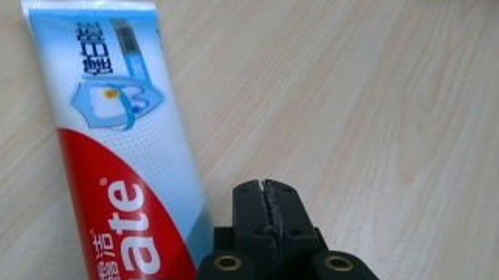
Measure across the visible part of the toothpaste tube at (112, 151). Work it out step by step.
Actual size ≈ 4.2 cm
Edge pixels: (65, 163), (184, 134)
Apparent size = sqrt((184 - 65)^2 + (163 - 134)^2) = 122 px
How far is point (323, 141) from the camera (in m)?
0.16
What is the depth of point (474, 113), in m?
0.19
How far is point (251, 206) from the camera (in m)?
0.09
